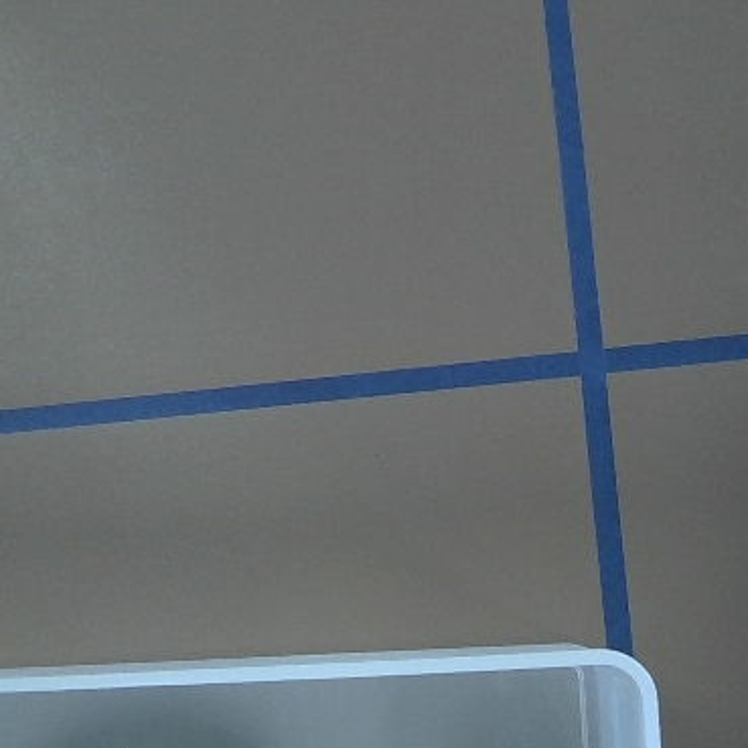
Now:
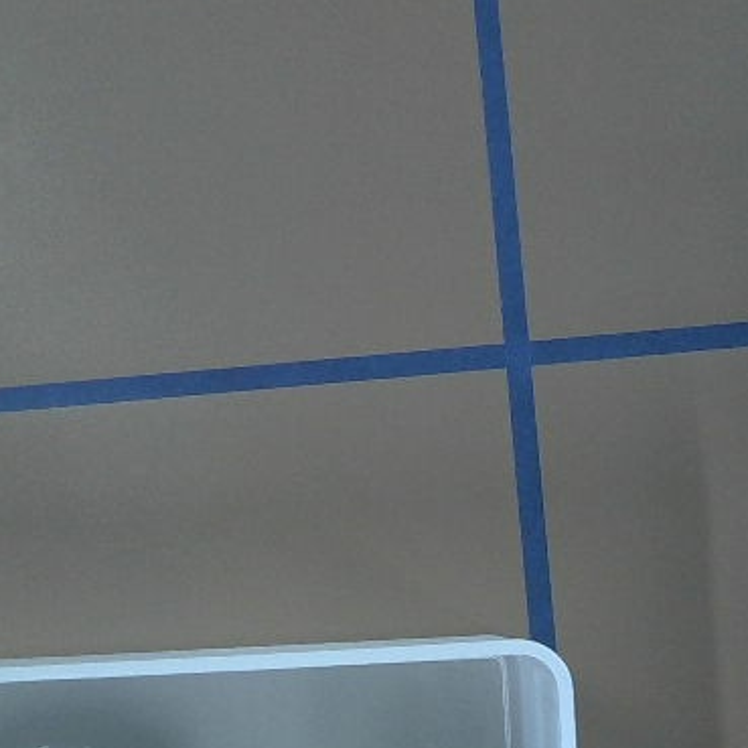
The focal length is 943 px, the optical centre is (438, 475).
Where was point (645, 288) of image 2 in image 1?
[720, 294]
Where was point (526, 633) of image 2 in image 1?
[603, 642]
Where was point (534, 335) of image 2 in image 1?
[608, 342]
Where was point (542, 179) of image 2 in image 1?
[614, 187]
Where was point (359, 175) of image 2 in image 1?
[432, 187]
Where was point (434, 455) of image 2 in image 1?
[508, 463]
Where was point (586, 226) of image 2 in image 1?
[659, 232]
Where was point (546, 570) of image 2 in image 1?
[622, 578]
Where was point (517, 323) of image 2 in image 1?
[591, 330]
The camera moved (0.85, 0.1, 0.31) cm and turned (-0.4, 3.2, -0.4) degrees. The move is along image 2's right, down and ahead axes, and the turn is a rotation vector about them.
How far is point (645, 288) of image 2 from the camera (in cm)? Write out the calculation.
Same point in image 1: (720, 294)
Lens distortion: small
Corrected for the turn = (720, 294) rotated by (0.4, -3.2, 0.4) degrees = (665, 292)
Parallax in x = 665 - 645 = 20 px
Pixels from centre = 665 - 438 = 227 px
Depth = (focal length · move right - pixels from centre · move ahead) / parallax = (943 · 0.85 - 227 · 0.31) / 20 = (801.55 - 70.37) / 20 = 731.18 / 20 = 36.6 cm
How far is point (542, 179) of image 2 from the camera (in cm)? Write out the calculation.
Same point in image 1: (614, 187)
Lens distortion: small
Corrected for the turn = (614, 187) rotated by (0.4, -3.2, 0.4) degrees = (562, 183)
Parallax in x = 562 - 542 = 20 px
Pixels from centre = 562 - 438 = 124 px
Depth = (focal length · move right - pixels from centre · move ahead) / parallax = (943 · 0.85 - 124 · 0.31) / 20 = (801.55 - 38.44) / 20 = 763.11 / 20 = 38.2 cm
